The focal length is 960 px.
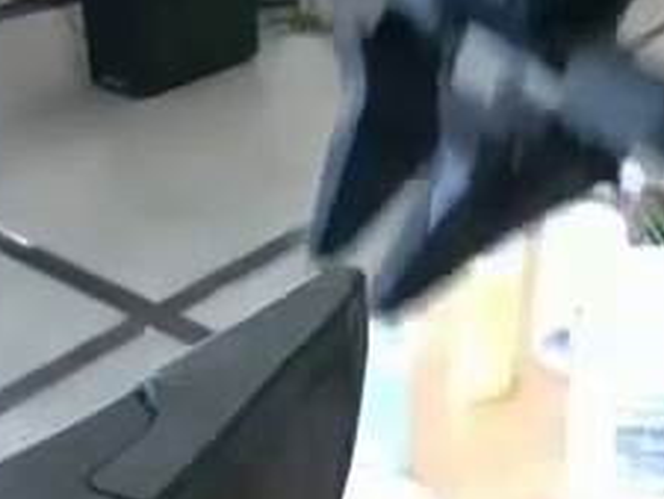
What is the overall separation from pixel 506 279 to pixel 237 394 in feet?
0.923

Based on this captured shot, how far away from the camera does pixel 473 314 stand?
358mm

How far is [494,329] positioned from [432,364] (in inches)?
1.33

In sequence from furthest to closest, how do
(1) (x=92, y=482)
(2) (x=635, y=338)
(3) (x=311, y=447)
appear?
1. (2) (x=635, y=338)
2. (3) (x=311, y=447)
3. (1) (x=92, y=482)

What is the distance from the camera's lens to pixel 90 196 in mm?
2744

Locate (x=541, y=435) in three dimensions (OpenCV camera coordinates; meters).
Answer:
(0.075, 0.066, 0.340)

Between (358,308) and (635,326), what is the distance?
7.69 inches

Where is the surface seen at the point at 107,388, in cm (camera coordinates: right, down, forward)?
(-42.3, 26.5, 203.2)

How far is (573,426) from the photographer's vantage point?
0.995 feet

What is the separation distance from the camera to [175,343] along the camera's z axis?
7.055 ft

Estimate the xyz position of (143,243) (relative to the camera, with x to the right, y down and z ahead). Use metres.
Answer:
(-0.450, -0.022, 2.514)

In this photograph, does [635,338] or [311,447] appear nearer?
[311,447]

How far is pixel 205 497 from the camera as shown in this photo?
0.068m

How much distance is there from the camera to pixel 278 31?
3990 millimetres

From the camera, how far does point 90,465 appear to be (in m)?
0.068

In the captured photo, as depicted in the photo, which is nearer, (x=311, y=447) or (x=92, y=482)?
(x=92, y=482)

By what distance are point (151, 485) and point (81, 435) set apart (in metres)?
0.010

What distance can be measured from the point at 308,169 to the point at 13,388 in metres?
1.109

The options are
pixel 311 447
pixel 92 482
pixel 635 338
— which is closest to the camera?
pixel 92 482

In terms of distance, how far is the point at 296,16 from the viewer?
405.0cm

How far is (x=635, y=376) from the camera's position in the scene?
0.279 m

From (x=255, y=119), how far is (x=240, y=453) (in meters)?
3.153
